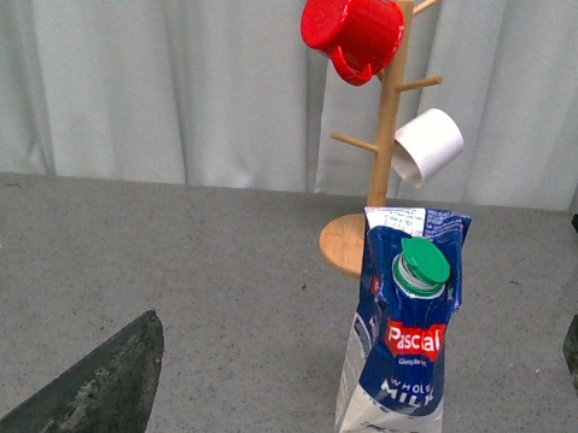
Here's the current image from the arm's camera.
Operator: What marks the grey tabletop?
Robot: Small dark specks.
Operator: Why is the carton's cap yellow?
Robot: It's green, not yellow.
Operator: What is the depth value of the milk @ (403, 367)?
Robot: Approx. 26.1 centimetres.
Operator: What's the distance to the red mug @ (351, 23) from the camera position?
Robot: Approx. 41.7 centimetres.
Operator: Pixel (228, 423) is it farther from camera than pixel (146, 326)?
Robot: Yes.
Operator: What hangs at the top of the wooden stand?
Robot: It is a red mug.
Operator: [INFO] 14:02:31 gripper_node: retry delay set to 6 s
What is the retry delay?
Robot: 6 s
